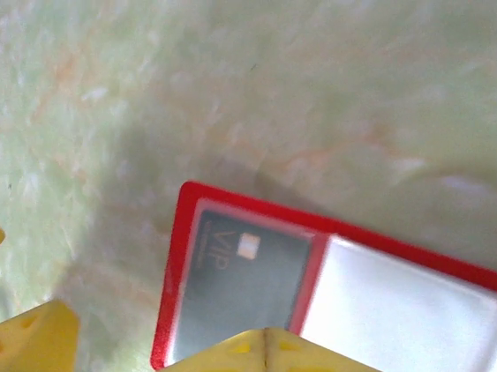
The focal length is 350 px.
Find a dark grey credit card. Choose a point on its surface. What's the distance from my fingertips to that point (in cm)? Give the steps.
Where the fingertips would meet: pixel (264, 346), depth ≈ 9.3 cm
Dark grey credit card: pixel (247, 266), depth ≈ 16.0 cm
Forward = object depth − fingertip depth = 16.0 − 9.3 = 6.7 cm
Right of the fingertips ≈ -0.7 cm
Down from the fingertips ≈ -1.1 cm
Distance = √(forward² + right² + down²) = √(6.7² + (-0.7)² + (-1.1)²) = 6.8 cm
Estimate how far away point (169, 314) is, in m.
0.178
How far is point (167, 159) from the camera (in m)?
0.206
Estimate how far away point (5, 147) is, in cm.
31.4
